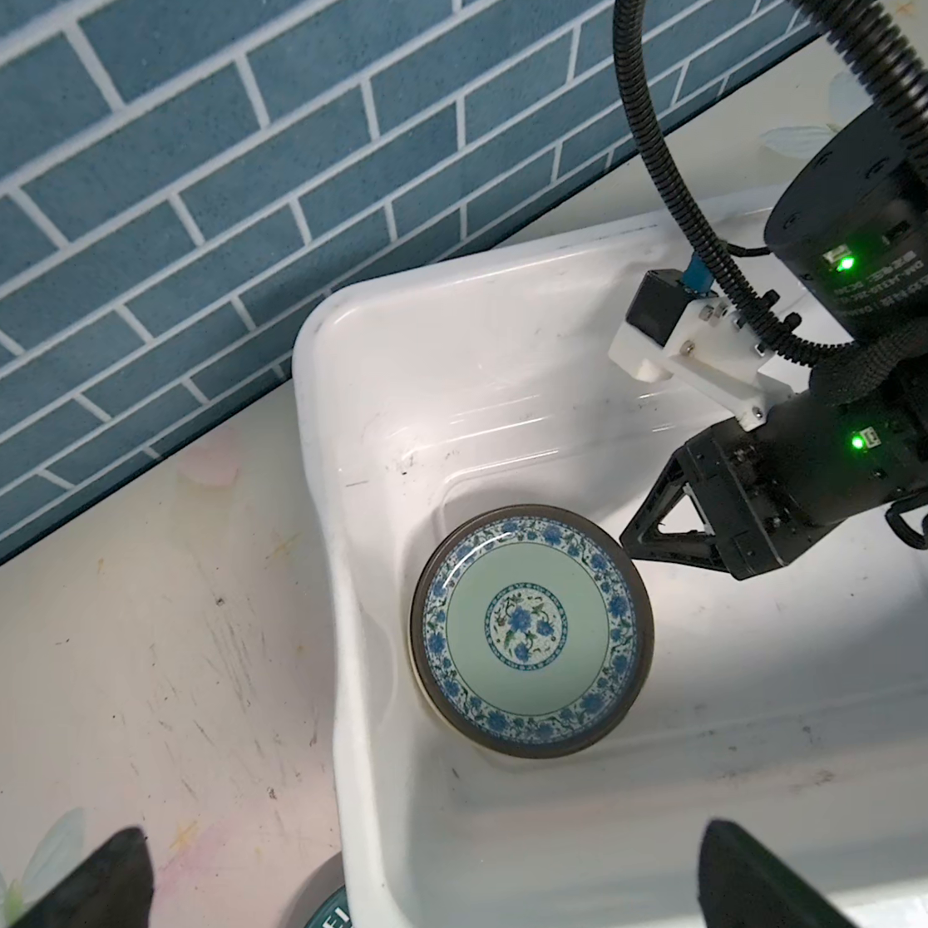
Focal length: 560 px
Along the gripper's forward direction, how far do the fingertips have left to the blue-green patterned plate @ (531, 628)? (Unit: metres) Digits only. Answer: 0.242
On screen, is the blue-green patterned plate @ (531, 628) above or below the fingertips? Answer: above
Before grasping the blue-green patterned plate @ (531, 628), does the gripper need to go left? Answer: no
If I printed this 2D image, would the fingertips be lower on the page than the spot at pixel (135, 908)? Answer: no
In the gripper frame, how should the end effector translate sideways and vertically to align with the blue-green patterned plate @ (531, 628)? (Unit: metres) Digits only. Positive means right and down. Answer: (0.077, 0.136)
